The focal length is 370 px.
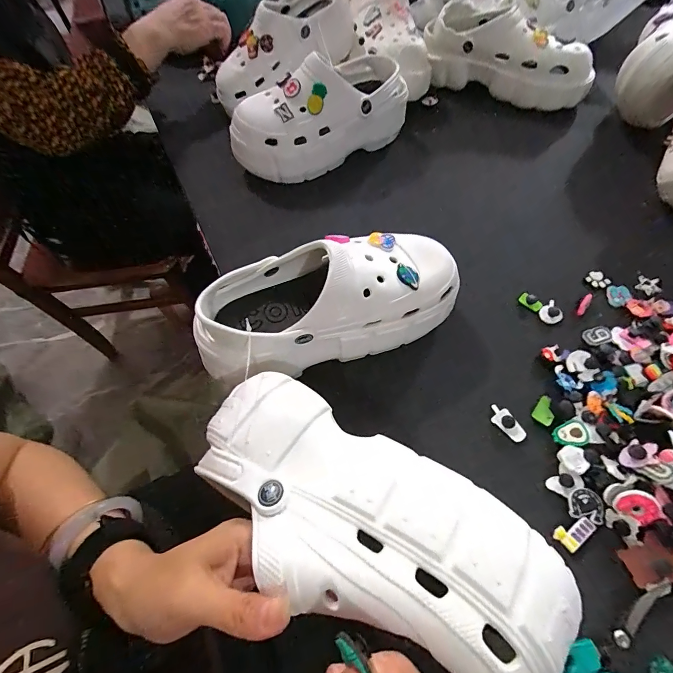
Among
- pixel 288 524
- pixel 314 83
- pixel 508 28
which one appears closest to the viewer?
pixel 288 524

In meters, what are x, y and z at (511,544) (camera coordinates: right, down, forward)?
(0.089, 0.106, 0.188)

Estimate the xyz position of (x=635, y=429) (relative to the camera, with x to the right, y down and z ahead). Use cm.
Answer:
(25.3, 7.9, 31.2)

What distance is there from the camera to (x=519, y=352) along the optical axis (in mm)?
360

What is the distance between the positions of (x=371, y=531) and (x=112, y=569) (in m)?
0.163

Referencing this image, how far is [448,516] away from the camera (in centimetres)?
19.7

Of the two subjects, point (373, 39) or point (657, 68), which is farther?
point (373, 39)

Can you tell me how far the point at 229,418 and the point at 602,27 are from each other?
0.813m

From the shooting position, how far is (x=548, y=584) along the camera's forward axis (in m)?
0.180

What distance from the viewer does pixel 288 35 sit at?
0.494 m

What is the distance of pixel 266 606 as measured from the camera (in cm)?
18.6

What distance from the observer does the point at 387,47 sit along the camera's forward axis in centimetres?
52.8

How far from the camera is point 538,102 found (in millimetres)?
552

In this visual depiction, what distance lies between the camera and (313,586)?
189mm

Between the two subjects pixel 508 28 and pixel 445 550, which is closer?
pixel 445 550

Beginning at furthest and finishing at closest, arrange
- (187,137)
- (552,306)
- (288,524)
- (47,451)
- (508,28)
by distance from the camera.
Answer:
1. (187,137)
2. (508,28)
3. (552,306)
4. (47,451)
5. (288,524)

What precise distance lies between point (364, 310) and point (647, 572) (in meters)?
0.281

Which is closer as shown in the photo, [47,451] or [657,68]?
[47,451]

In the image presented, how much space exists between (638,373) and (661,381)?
0.060 ft

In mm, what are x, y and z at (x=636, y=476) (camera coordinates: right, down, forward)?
(238, 112, 293)

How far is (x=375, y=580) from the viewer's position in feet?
0.607

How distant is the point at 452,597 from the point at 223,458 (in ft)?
0.501

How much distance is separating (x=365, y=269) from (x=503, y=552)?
0.218m
